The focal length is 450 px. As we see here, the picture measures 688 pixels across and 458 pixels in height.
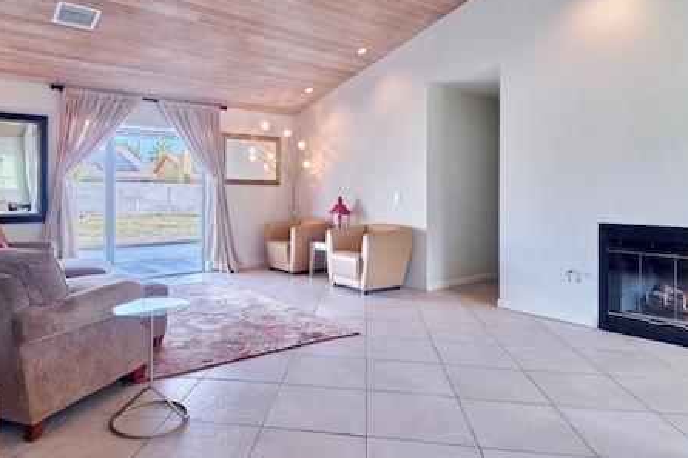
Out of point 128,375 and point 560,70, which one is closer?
point 128,375

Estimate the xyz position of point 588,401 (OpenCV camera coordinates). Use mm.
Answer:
(1372, 972, 2882)

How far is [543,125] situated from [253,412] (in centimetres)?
372

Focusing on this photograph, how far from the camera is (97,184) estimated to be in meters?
5.49

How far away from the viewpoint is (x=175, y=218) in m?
6.38

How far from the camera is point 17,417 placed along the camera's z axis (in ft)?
6.83

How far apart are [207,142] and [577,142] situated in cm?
448

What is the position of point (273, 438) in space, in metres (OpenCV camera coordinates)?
(-0.36, 1.01, 2.27)

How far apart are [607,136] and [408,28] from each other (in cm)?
237

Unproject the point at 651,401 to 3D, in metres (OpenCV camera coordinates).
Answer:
(1.74, 0.97, 2.93)

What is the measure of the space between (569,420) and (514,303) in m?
2.35

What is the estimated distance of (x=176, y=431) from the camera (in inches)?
90.2

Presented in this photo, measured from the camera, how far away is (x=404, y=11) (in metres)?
4.79

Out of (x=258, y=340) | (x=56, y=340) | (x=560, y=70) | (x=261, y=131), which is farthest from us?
(x=261, y=131)

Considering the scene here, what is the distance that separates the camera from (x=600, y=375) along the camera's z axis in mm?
3299

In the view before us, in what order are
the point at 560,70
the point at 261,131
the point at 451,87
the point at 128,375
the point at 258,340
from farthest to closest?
1. the point at 261,131
2. the point at 451,87
3. the point at 560,70
4. the point at 258,340
5. the point at 128,375

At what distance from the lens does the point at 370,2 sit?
4.42 metres

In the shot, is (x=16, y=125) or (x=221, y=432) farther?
(x=16, y=125)

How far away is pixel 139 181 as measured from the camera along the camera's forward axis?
5909 millimetres

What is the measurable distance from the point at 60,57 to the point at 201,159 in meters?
2.28

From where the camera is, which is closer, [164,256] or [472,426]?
[472,426]

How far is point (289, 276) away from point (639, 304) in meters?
3.87

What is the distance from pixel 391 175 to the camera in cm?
585
